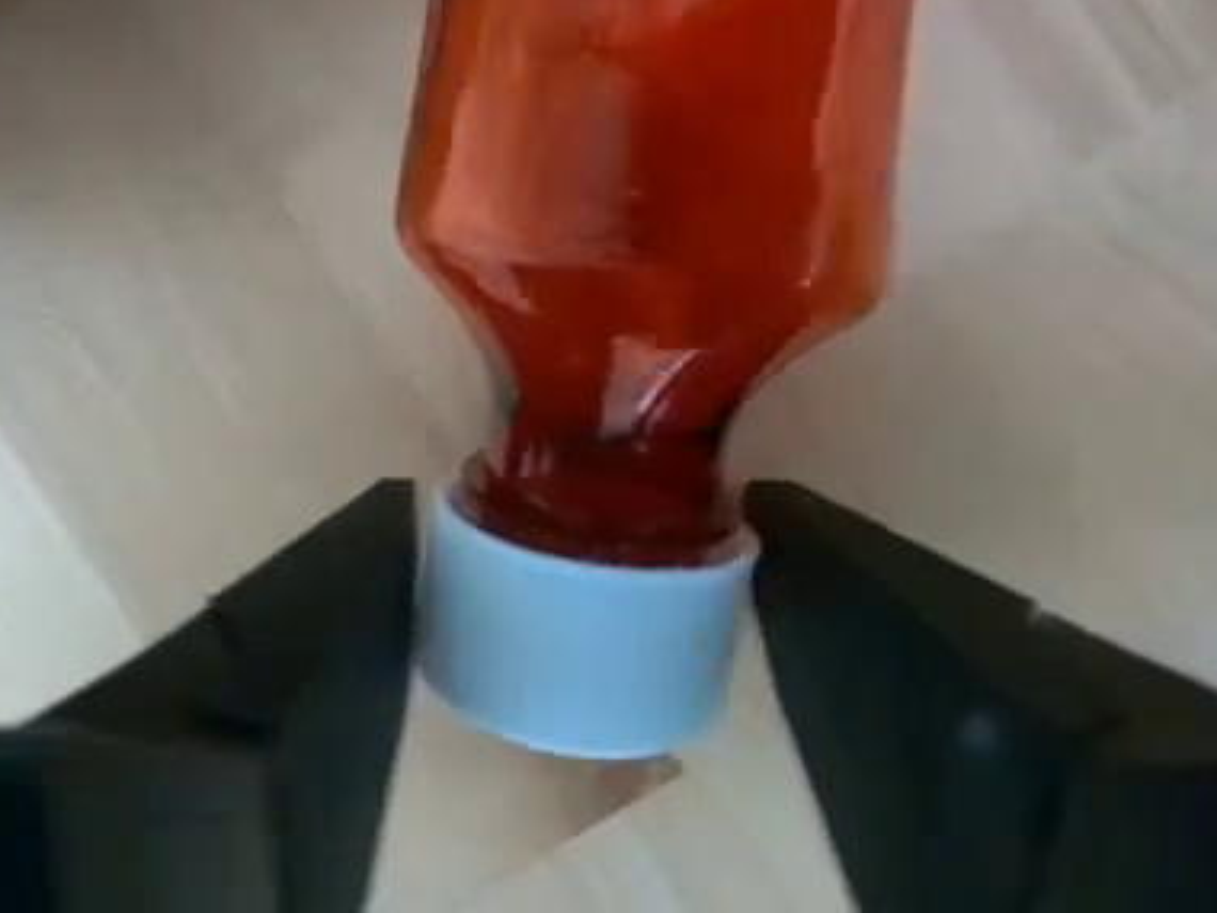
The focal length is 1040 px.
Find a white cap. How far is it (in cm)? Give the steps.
Pixel: (581, 642)
Edge pixels: (417, 606), (734, 655)
Apparent span = √((734 − 417)² + (655 − 606)²) = 321 px
Actual span ≈ 2.7 cm
Depth = focal length × actual span / apparent span = 1040 × 2.7 / 321 = 8.7 cm
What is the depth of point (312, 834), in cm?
6.6
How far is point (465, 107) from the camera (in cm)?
8.4
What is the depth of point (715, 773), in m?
0.103
